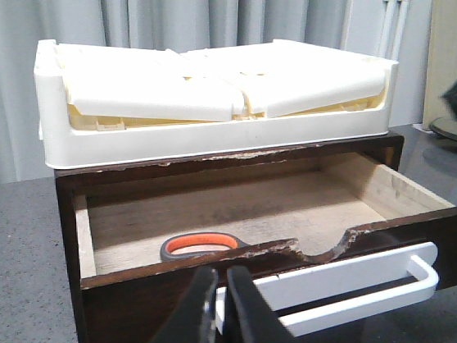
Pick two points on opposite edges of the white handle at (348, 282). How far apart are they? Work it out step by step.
Physical size ≈ 3.8 cm
Edges: (344, 260), (357, 319)
Size in pixels = sqrt((357 - 344)^2 + (319 - 260)^2) = 60 px
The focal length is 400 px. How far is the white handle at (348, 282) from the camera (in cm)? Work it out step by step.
Distance from the camera = focal length * physical size / size in pixels = 400 * 3.8 / 60 = 25.3 cm
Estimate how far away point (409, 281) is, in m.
0.303
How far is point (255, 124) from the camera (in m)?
0.353
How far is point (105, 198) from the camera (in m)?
0.425
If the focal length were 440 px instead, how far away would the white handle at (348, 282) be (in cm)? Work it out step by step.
Distance from the camera = focal length * physical size / size in pixels = 440 * 3.8 / 60 = 27.9 cm
